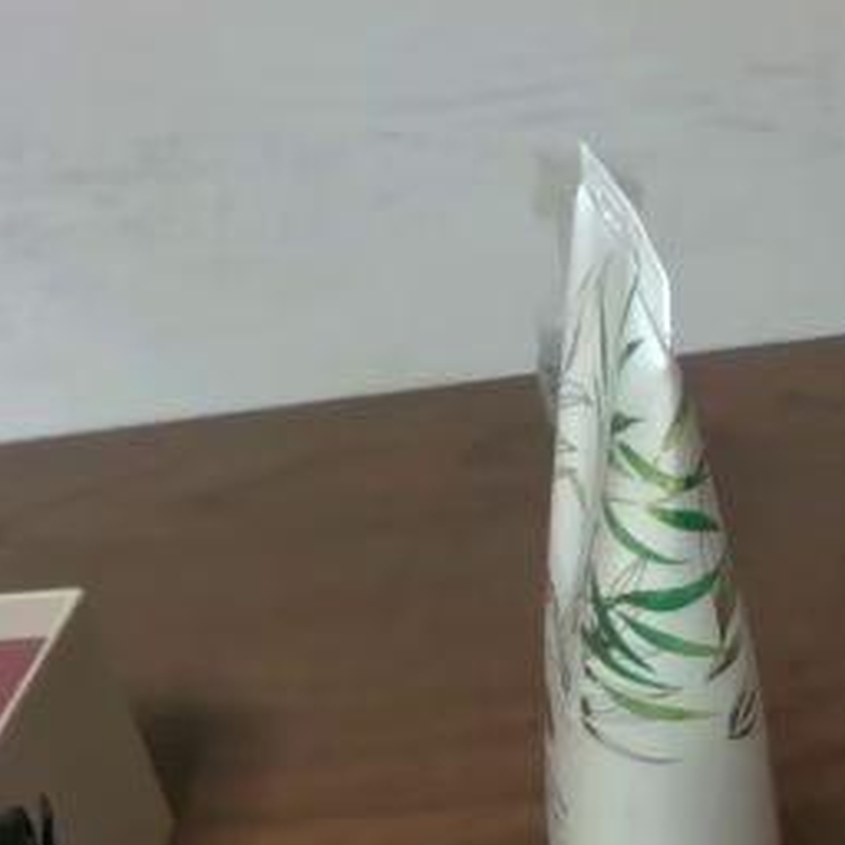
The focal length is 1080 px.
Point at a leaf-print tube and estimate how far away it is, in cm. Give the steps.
Pixel: (661, 826)
Edges: (549, 636), (743, 624)
Size in the image = √((743 − 549)² + (636 − 624)²) = 194 px
Actual size ≈ 3.2 cm
Distance = focal length × actual size / size in the image = 1080 × 3.2 / 194 = 17.8 cm
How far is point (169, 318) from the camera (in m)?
0.570
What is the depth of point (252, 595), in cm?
44.5
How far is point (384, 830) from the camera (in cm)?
32.8
